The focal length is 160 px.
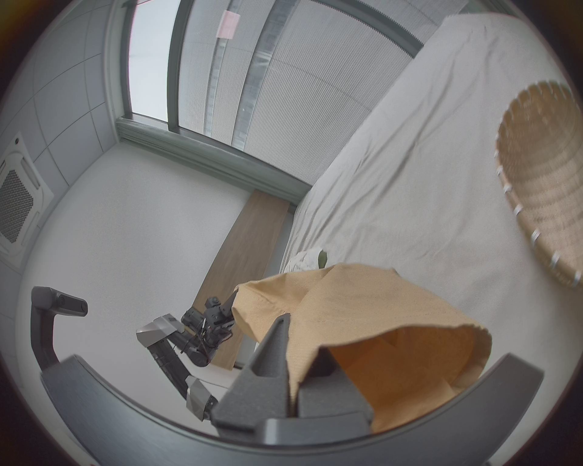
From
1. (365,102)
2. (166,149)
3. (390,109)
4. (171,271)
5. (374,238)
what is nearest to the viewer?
(374,238)

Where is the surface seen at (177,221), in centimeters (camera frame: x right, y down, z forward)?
(-96.9, -10.2, 115.6)

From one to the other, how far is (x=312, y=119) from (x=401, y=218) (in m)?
1.061

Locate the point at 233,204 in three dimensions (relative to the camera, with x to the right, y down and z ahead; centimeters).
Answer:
(-55.4, -28.5, 144.9)

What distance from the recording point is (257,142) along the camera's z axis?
4.185ft

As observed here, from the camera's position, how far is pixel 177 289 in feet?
3.049

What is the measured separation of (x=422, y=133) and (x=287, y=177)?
1184 millimetres

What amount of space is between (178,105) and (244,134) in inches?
31.85

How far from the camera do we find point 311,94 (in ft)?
2.837

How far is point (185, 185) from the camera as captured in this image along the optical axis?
1336mm

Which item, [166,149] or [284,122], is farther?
[166,149]

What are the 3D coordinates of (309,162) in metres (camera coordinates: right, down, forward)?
(0.160, -0.621, 1.309)

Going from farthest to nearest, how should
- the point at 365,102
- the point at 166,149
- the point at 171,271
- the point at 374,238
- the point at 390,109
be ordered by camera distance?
1. the point at 166,149
2. the point at 171,271
3. the point at 365,102
4. the point at 390,109
5. the point at 374,238

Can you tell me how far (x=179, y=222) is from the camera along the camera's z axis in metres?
1.162

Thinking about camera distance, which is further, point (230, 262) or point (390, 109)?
point (230, 262)

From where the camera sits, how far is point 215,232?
1238mm

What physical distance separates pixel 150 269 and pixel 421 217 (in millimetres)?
1503

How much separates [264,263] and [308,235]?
1.607 feet

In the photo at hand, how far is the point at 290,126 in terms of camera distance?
3.584 feet

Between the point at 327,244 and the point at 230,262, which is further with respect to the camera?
the point at 230,262

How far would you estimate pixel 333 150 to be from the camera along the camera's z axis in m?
1.157

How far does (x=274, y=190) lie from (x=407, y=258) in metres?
1.369

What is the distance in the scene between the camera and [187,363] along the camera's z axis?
2.409ft
